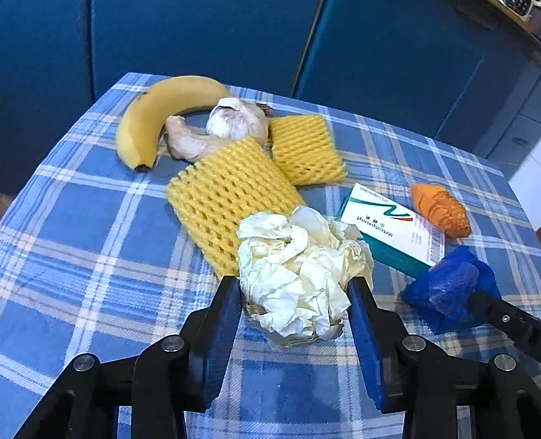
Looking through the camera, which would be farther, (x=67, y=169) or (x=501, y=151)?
(x=501, y=151)

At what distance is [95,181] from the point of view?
0.698 feet

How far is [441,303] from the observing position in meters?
0.17

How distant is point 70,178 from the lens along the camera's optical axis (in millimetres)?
208

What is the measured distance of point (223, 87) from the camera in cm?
29.2

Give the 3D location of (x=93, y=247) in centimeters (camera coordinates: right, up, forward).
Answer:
(-11.7, -1.9, 18.0)

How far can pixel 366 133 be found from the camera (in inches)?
13.02

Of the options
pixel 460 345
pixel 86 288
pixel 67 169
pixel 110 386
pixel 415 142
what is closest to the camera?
pixel 110 386

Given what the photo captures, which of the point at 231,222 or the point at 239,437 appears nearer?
the point at 239,437

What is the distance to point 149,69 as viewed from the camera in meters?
0.45

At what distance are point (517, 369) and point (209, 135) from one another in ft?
0.81

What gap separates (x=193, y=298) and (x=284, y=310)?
8.8 cm

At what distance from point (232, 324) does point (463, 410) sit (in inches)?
6.08

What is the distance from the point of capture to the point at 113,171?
0.22 metres

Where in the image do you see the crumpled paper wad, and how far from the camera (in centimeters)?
(298, 268), 11.2 centimeters

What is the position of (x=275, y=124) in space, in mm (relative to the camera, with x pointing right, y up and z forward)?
(4, 88, 279)

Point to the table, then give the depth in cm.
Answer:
(68,242), 17.6 cm

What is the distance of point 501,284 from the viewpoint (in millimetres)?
227

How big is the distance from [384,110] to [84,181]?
2.122 ft
